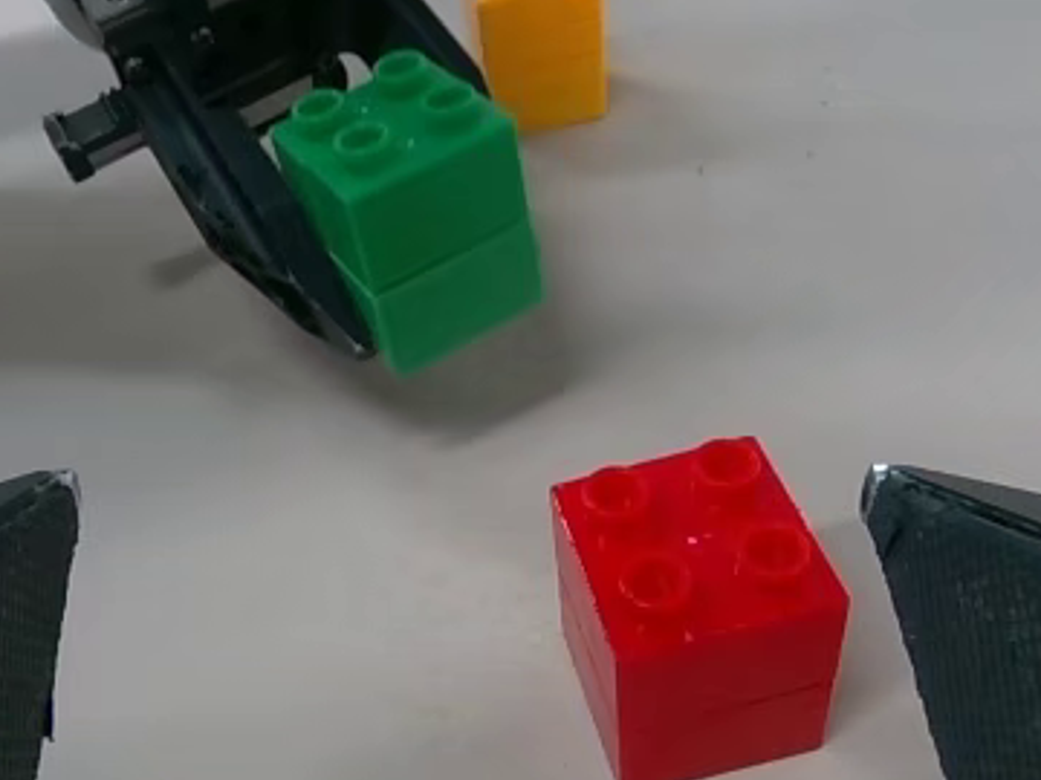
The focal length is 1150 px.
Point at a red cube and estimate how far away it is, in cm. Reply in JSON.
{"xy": [704, 605], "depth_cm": 13.8}
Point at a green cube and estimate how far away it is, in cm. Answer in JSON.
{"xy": [400, 166], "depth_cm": 17.8}
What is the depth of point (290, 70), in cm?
24.7
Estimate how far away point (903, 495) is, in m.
0.10
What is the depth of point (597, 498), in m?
0.15
